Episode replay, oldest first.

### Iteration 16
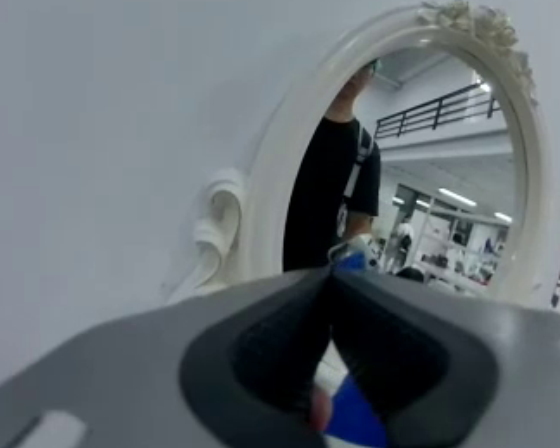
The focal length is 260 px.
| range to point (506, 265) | 16.3 in |

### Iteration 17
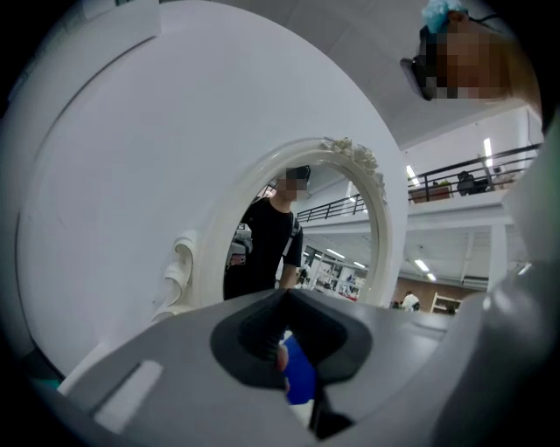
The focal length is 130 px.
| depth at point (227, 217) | 8.2 in |
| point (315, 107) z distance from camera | 13.1 in |
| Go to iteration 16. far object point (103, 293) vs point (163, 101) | point (103, 293) |

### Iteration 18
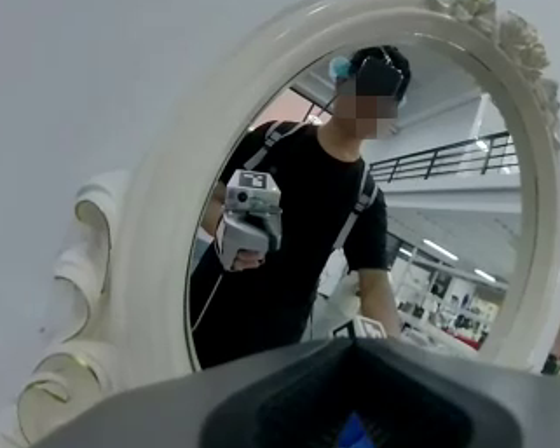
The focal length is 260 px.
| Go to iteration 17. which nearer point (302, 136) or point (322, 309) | point (322, 309) |
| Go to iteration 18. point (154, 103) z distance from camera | 7.7 in |
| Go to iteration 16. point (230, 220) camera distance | 11.9 in |
